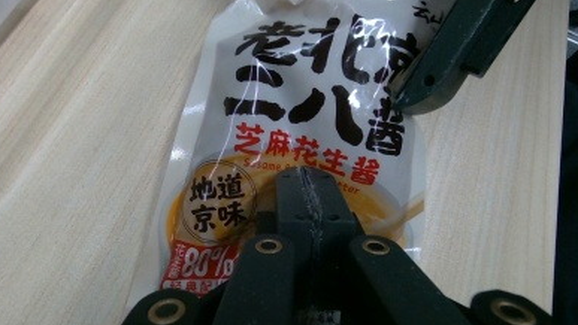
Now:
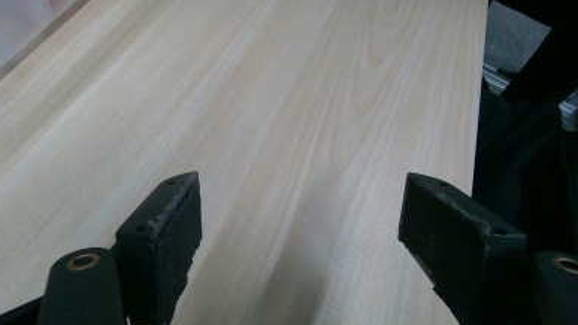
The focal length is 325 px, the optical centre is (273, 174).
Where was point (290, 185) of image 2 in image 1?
out of view
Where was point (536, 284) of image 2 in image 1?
on the gripper
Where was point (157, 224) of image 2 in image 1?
on the gripper
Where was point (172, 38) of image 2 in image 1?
[116, 101]
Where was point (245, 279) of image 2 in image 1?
out of view
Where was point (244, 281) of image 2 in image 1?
out of view
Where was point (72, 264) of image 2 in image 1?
on the gripper
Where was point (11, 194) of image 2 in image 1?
out of view
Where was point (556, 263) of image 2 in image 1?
on the gripper
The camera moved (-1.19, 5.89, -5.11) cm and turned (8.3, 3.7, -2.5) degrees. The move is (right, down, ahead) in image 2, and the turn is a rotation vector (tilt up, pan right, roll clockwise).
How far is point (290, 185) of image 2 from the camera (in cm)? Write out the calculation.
Match in image 1: out of view, so can't triangulate
Estimated depth ~ 14.5 cm
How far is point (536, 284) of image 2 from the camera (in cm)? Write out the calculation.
Match in image 1: it moves with the camera, so can't triangulate
Estimated depth ~ 5.9 cm
